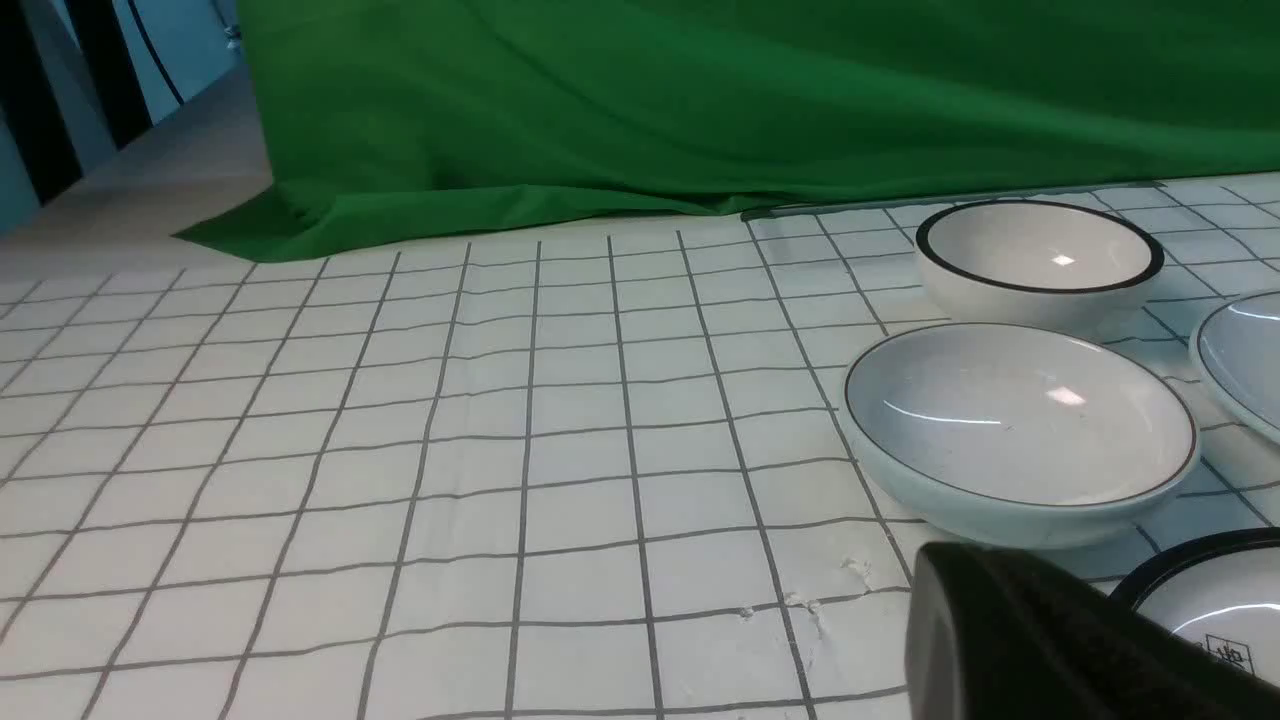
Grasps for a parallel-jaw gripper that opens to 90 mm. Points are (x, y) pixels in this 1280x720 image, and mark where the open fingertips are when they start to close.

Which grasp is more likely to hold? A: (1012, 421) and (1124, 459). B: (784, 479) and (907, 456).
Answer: B

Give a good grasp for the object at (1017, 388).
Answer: [[815, 426], [895, 441]]

